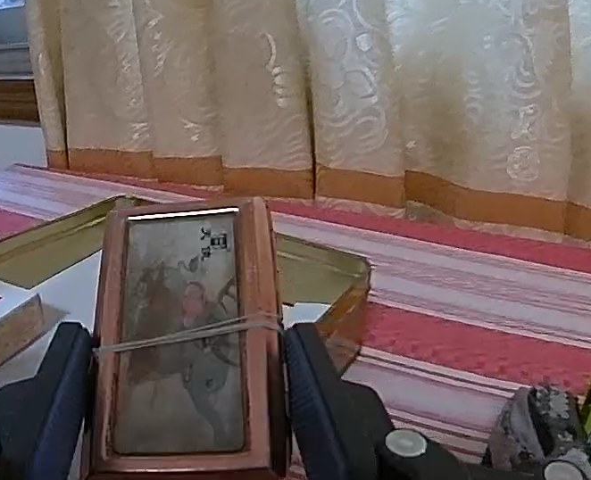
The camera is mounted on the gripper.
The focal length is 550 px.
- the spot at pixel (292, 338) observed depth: 11.5 centimetres
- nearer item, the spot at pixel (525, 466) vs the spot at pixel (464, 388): the spot at pixel (525, 466)
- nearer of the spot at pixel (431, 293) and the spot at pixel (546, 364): the spot at pixel (546, 364)
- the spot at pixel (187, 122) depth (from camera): 54.5 centimetres
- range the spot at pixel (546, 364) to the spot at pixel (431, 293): 10.5 centimetres
